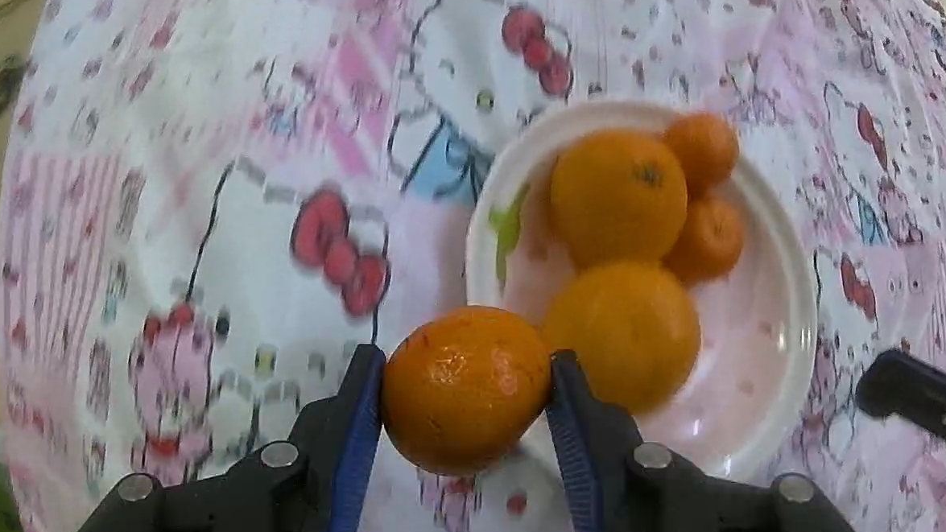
Could you tell me the width of the large orange at (467, 382)? Edge to edge, the large orange at (467, 382) spans 3 cm.
which of the large orange at (467, 382) and the pink kitty cloth at (274, 92) does the camera see from farther away Between the large orange at (467, 382) and the pink kitty cloth at (274, 92), the more distant from the lens is the pink kitty cloth.
How far from the camera would you say the mandarin at (619, 197) is? Measured from the camera, the mandarin at (619, 197) is 19 cm away.
